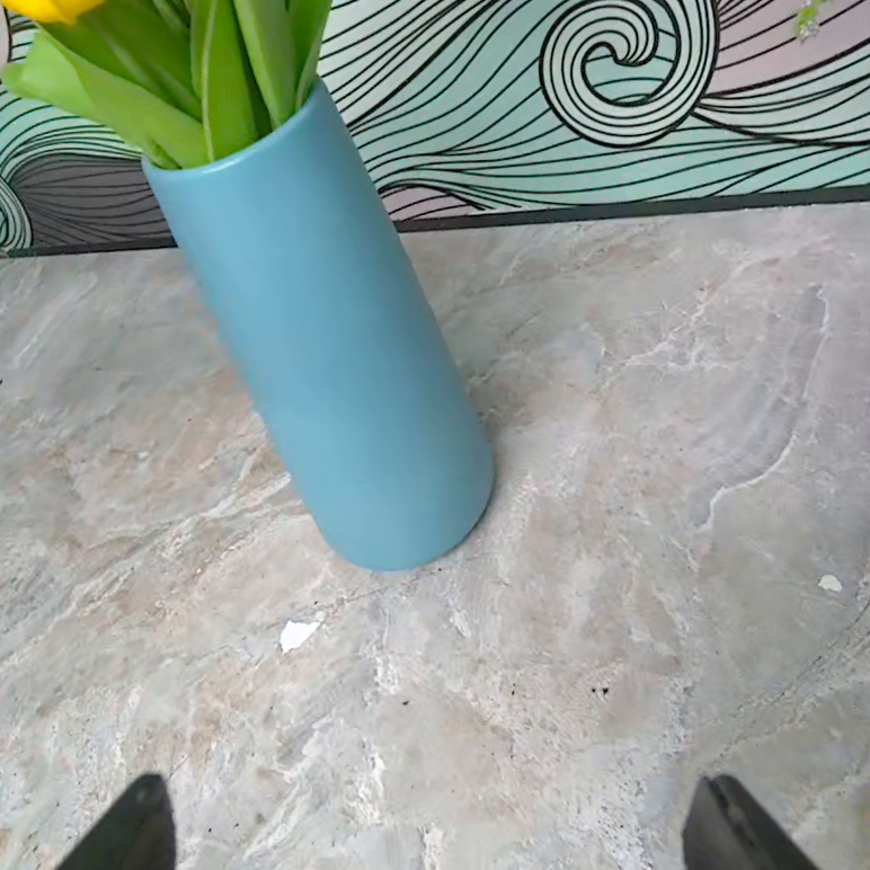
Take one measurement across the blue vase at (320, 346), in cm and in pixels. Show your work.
Actual span ≈ 8.2 cm
Opposite edges: (245, 382), (424, 298)
Span in the image = sqrt((424 - 245)^2 + (382 - 298)^2) = 198 px
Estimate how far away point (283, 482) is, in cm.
46.3
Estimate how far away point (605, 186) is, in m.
0.569
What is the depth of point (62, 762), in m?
0.379
